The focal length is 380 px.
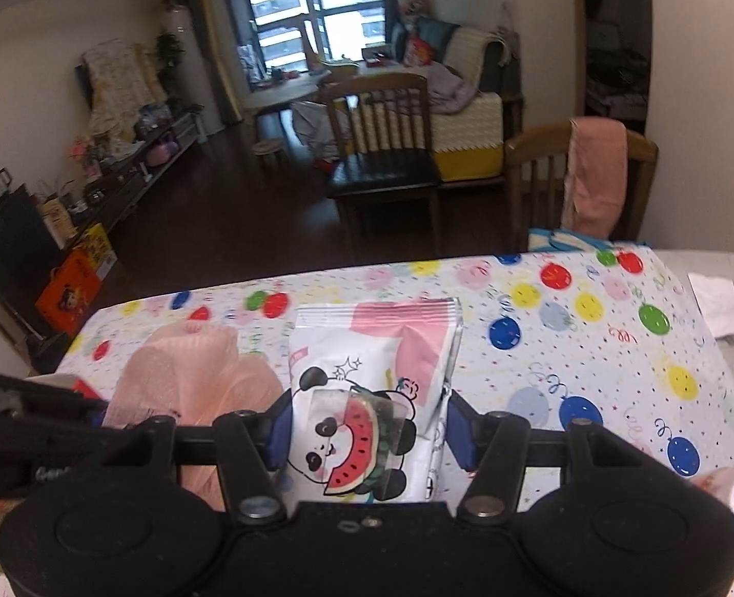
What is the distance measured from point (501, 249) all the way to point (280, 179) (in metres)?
1.699

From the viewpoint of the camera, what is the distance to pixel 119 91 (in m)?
2.610

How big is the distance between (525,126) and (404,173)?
803 mm

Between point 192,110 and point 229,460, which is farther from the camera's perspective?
point 192,110

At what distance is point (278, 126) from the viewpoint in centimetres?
344.9

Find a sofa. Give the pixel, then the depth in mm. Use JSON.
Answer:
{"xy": [467, 72], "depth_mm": 1606}

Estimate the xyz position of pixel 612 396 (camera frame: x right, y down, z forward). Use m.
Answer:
(0.240, 0.094, 0.310)

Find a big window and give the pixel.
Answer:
(309, 14)

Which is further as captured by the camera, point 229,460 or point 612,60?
point 612,60

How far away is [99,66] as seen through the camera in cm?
230.0

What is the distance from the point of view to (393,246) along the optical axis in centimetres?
166.7

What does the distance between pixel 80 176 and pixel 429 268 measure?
3.179 m

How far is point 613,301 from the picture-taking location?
39.1cm

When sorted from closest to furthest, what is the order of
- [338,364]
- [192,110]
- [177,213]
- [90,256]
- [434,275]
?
[338,364] → [434,275] → [90,256] → [177,213] → [192,110]

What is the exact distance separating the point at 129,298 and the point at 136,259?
1.451 feet

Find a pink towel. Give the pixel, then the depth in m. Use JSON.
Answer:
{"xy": [594, 173], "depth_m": 0.777}

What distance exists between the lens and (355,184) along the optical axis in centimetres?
139.5

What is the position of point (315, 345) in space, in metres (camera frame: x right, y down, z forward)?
(-0.017, 0.015, 0.124)

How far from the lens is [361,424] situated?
10.7 centimetres

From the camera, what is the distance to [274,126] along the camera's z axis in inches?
134.23
